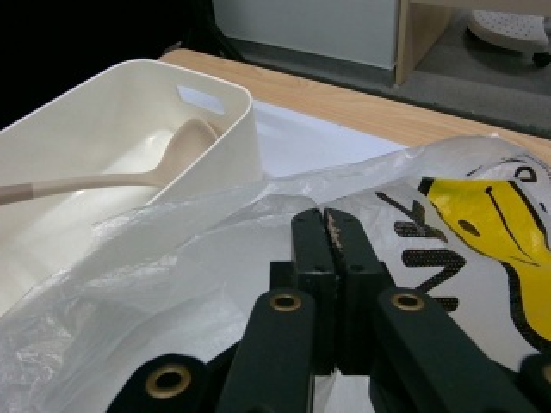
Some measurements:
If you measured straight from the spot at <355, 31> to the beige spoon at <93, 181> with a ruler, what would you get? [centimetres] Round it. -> About 141 centimeters.
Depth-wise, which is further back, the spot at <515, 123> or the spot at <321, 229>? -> The spot at <515, 123>.
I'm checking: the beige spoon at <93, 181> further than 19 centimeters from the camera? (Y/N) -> Y.
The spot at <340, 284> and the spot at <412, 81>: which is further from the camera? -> The spot at <412, 81>.
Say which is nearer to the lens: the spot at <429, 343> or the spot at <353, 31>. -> The spot at <429, 343>.
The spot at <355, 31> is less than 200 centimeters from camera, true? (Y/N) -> Y.
